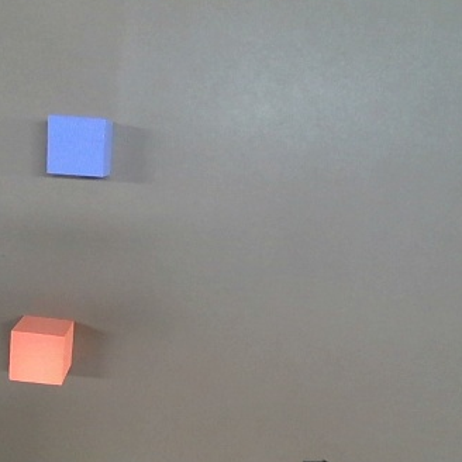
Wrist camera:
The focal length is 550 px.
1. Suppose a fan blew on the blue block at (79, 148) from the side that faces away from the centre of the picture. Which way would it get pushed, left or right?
right
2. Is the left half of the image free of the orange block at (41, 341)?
no
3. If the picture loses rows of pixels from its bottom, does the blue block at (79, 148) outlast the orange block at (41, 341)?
yes
